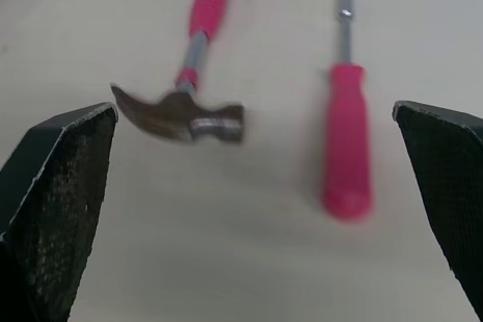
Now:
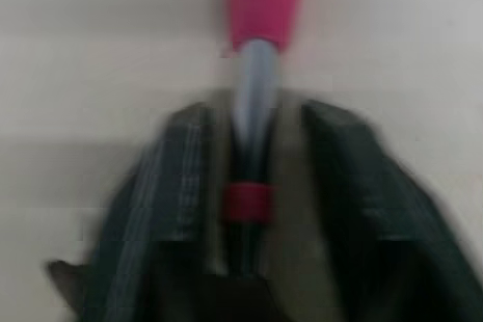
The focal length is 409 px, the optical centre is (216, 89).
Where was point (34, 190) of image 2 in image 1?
[114, 78]
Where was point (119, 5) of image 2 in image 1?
[162, 23]
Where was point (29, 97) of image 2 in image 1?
[117, 49]
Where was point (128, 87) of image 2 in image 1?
[160, 50]
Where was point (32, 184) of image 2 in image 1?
[114, 76]
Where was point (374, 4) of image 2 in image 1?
[273, 33]
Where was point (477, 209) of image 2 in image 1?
[295, 100]
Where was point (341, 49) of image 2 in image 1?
[254, 46]
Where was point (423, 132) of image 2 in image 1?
[280, 75]
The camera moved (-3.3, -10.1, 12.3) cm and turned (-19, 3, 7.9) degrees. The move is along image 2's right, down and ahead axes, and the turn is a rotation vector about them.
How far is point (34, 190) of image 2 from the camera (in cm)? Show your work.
Match in image 1: (114, 78)
Lens distortion: small
Corrected for the turn = (114, 78) rotated by (19, -3, -7.9) degrees = (73, -48)
Parallax in y = -48 - 190 = -238 px
Pixels from centre = -48 - 89 = -137 px
Depth = (focal length · move down - pixels from centre · move ahead) / parallax = (409 · (-10.1) - (-137) · 12.3) / (-238) = (-4130.9 - (-1685.1)) / (-238) = -2445.8 / (-238) = 10.3 cm
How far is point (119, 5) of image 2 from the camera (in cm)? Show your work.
Match in image 1: (162, 23)
Lens distortion: small
Corrected for the turn = (162, 23) rotated by (19, -3, -7.9) degrees = (112, -120)
Parallax in y = -120 - 5 = -125 px
Pixels from centre = -120 - 89 = -209 px
Depth = (focal length · move down - pixels from centre · move ahead) / parallax = (409 · (-10.1) - (-209) · 12.3) / (-125) = (-4130.9 - (-2570.7)) / (-125) = -1560.2 / (-125) = 12.5 cm
